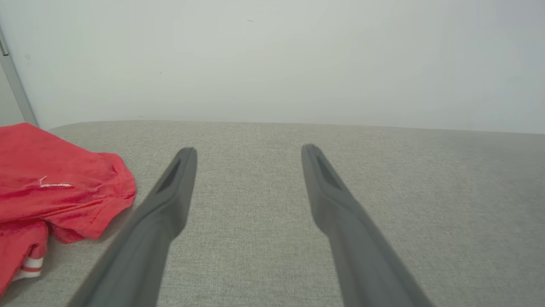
**Not the pixel distance, the real one: how far is the surface at (147, 176) from the garment seen at (15, 187)?**
12.3 cm

**How much larger is the depth of the surface at (374, 63) than that of the surface at (536, 160)?**
19.2 cm

**Is the separation between the surface at (352, 232) and the camera under 10 cm?**
yes

**Let me know the depth of the surface at (276, 206).**
28.7 cm

**How far is the surface at (493, 91) from the surface at (276, 206)?**
68.3 cm

**What's the depth of the garment seen at (15, 187) in this frame?**
22.7 cm

**From this vantage point, how far off is the surface at (79, 79)?**
59.2 cm

**The surface at (147, 176) — depth?**
31.8 cm

